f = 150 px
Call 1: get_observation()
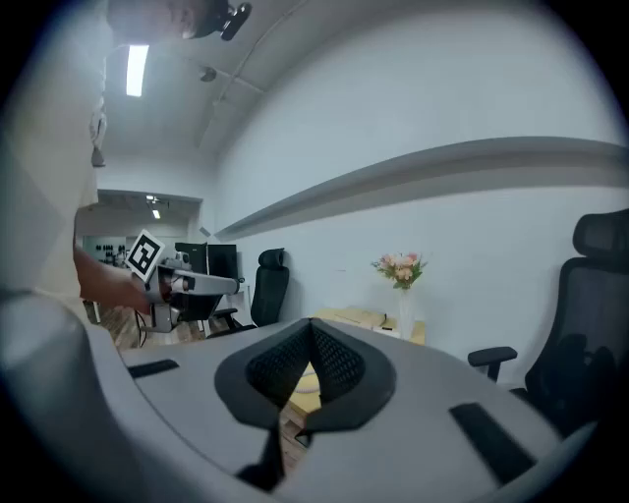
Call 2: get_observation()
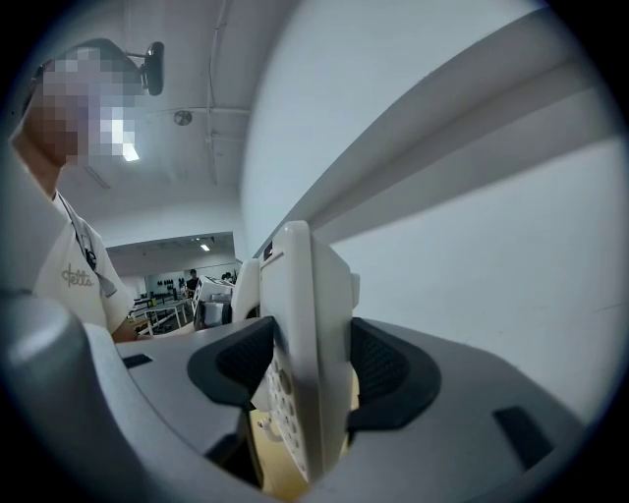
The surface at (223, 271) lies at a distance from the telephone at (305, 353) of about 621.1 cm.
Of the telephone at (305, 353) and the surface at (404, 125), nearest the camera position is the telephone at (305, 353).
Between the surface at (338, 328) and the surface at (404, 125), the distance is 35.8 cm.
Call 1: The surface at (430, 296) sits 57.1 cm from the camera.
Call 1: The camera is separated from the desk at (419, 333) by 50.0 cm.
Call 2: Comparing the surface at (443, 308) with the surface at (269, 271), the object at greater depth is the surface at (443, 308).
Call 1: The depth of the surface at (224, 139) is 209.5 cm.
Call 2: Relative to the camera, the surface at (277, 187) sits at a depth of 67.4 cm.
